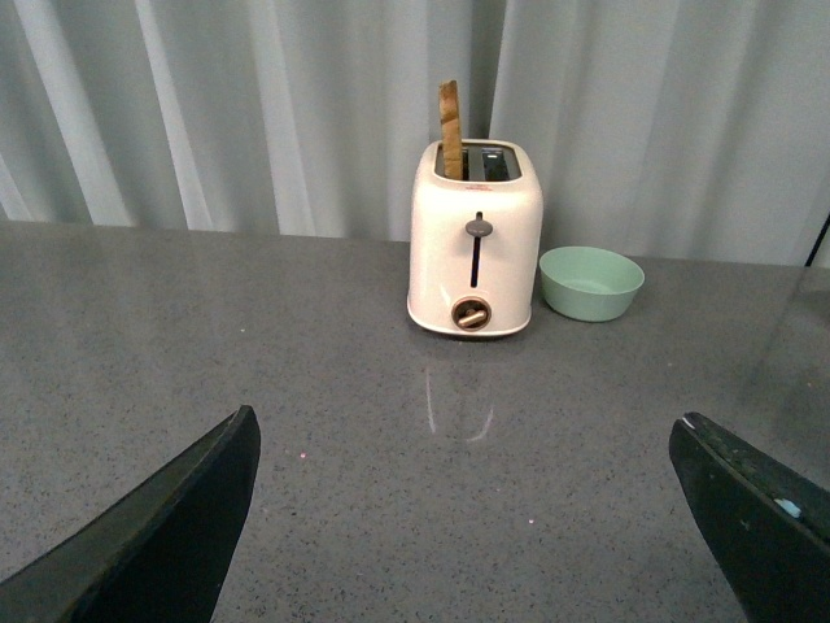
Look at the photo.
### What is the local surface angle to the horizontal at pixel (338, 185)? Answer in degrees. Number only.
88

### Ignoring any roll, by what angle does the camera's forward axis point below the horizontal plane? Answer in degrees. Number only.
31

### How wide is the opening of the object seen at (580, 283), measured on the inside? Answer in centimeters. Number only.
12.4

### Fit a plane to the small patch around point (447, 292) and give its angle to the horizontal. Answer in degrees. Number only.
89

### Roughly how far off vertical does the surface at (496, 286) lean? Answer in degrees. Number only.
1

